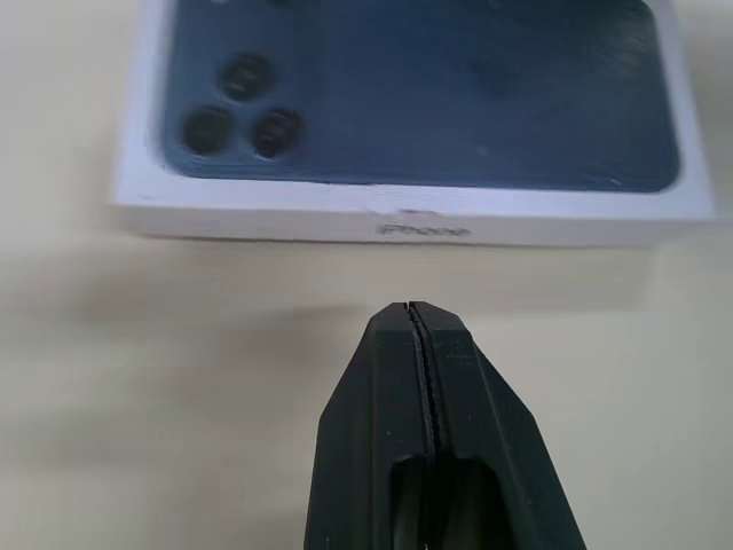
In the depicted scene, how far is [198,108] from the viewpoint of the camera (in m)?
0.110

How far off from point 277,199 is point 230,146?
1.8 cm

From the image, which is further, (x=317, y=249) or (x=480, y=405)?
(x=317, y=249)

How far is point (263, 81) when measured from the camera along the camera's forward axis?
4.45 inches

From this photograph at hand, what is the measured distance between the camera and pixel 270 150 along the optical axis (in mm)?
110

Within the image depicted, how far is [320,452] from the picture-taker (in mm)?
62

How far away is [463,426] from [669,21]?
0.141 m

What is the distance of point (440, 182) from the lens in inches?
4.41

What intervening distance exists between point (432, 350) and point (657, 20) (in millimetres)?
128

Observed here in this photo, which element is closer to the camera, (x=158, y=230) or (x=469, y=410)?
(x=469, y=410)

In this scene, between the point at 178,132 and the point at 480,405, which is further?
the point at 178,132

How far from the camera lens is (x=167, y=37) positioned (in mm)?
112

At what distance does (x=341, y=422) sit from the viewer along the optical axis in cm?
6.5

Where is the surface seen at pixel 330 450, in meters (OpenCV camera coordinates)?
(-0.005, 0.024, 0.061)

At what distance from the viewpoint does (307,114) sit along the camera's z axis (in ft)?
0.368

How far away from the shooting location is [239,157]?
10.8 centimetres

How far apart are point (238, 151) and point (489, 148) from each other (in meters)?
0.063

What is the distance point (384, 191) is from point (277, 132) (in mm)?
30

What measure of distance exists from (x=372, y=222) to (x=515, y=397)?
60mm

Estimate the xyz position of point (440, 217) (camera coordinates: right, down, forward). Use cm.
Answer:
(1.8, -1.5, 11.2)

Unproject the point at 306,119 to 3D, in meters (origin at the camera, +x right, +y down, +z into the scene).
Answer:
(-0.015, -0.039, 0.112)
